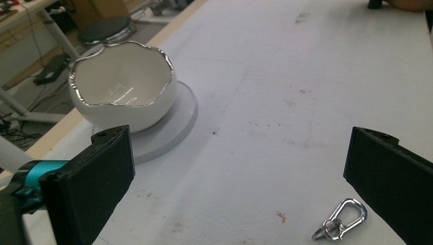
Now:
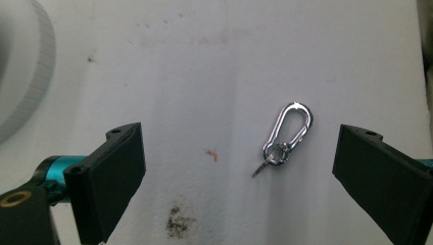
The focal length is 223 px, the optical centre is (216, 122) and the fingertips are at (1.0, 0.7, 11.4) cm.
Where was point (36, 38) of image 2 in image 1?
[190, 113]
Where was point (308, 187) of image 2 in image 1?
out of view
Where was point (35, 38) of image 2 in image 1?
[189, 112]
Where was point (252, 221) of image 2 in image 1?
out of view
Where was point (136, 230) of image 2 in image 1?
out of view
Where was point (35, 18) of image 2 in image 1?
[194, 104]
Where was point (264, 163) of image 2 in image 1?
[322, 236]
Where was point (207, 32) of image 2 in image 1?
[295, 138]
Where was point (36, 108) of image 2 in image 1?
[170, 149]
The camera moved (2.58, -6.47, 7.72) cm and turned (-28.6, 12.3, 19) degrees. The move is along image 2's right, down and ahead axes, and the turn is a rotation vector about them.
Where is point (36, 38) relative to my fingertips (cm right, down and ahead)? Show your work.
Same point in image 1: (190, 113)
Lens distortion: small
Corrected for the turn = (190, 113) rotated by (28.6, -12.3, -19) degrees = (108, 7)
Disparity in x = 108 − 36 = 72 px
Pixels from centre = 108 − 216 = -108 px
Depth = (focal length × move right − pixels from centre × move ahead) ÷ disparity = (223 × 2.58 − (-108) × 7.72) ÷ 72 = (575.34 − (-833.76)) ÷ 72 = 1409.1 ÷ 72 = 19.6 cm
Right of the camera ≈ -16.1 cm
Down from the camera ≈ -7.5 cm
Offset = (right, down, depth) − fingertips = (-16.1, -7.5, 19.6) − (1.0, 0.7, 11.4) = (-17.1, -8.2, 8.2) cm
Would the fingertips close on that exact spot? no
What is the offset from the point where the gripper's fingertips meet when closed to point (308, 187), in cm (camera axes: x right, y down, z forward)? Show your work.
Same point in image 1: out of view, so can't triangulate
Depth by eye ≈ 15.3 cm
Right of the camera = (x − centre x) × depth ÷ focal length = (308 − 216) × 15.3 ÷ 223 = 6.3 cm
Down from the camera = (y − centre y) × depth ÷ focal length = (187 − 122) × 15.3 ÷ 223 = 4.5 cm
Offset = (right, down, depth) − fingertips = (6.3, 4.5, 15.3) − (1.0, 0.7, 11.4) = (5.3, 3.8, 3.9) cm
Would the fingertips close on that exact spot? no
